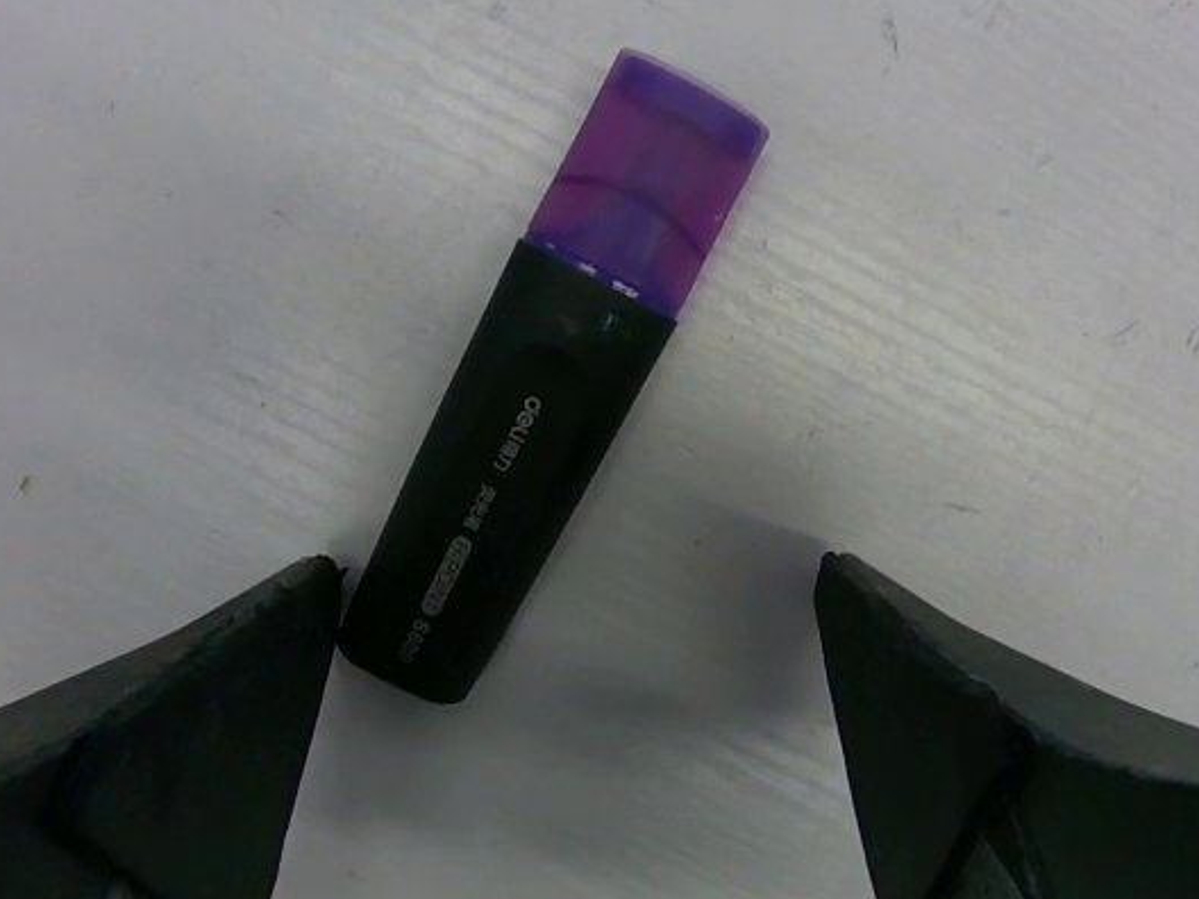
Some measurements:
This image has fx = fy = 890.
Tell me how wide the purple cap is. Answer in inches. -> 1.0
